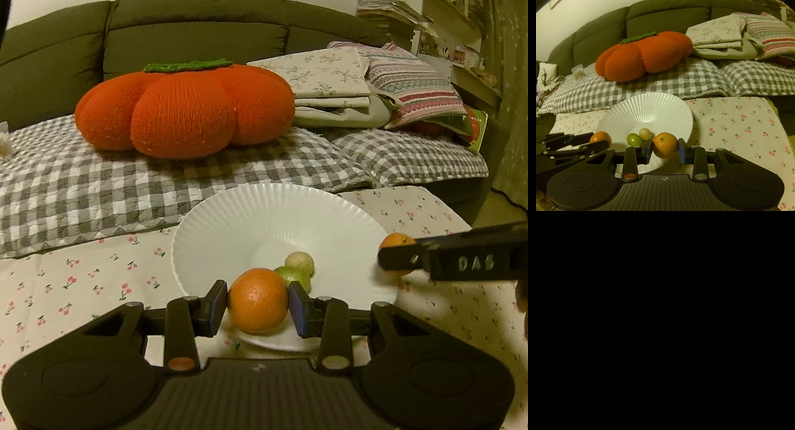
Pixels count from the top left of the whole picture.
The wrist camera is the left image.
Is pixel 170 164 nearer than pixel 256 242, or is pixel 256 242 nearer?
pixel 256 242

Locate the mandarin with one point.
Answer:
(397,241)

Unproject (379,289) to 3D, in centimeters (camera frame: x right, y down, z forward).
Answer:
(10.1, 6.4, 20.6)

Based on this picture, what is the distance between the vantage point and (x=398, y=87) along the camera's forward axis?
0.54m

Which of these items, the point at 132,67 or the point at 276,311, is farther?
the point at 132,67

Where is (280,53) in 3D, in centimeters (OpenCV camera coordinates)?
(5.7, -52.2, 73.8)

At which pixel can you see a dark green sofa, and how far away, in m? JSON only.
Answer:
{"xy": [191, 26], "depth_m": 0.632}

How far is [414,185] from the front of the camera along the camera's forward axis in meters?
0.45

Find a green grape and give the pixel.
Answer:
(293, 277)

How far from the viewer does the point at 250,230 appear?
28.7 centimetres

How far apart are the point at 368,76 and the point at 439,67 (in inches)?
37.39

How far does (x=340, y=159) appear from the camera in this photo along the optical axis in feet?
1.36

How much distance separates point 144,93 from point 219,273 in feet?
0.76

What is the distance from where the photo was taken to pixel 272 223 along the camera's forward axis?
0.30 m

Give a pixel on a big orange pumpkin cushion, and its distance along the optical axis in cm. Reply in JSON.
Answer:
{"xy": [187, 107], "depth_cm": 27.3}

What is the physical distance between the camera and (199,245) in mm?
240

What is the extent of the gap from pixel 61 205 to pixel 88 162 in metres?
0.07

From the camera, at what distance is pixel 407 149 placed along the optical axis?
485 mm

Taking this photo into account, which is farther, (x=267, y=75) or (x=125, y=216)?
(x=267, y=75)

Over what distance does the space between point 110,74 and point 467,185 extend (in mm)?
1116

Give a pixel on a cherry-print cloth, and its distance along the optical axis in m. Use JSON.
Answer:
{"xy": [85, 280], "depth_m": 0.219}

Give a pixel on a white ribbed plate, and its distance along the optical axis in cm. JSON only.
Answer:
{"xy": [262, 217], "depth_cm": 30.0}

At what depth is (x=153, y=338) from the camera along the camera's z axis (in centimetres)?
18.1
